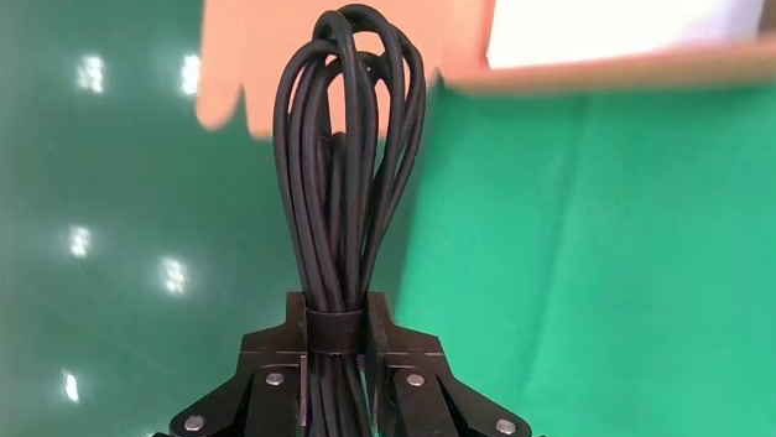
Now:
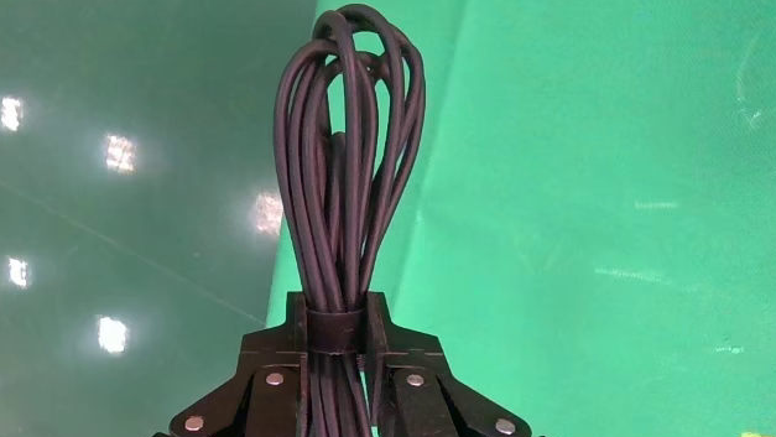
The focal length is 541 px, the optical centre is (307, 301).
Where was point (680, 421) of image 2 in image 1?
out of view
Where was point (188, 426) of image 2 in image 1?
on the gripper
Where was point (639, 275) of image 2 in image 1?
out of view
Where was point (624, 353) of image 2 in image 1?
out of view
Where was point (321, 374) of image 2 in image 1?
moved
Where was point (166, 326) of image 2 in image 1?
out of view
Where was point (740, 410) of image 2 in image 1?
out of view
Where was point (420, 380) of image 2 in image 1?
on the gripper
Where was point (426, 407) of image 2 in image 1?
on the gripper
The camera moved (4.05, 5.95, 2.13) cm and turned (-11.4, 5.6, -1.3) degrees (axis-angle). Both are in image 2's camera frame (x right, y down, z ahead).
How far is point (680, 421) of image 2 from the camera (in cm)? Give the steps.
In image 1: out of view, so can't triangulate
Estimated depth ≈ 32.1 cm
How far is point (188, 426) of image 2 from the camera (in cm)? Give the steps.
In image 1: it moves with the camera, so can't triangulate
Estimated depth ≈ 10.8 cm
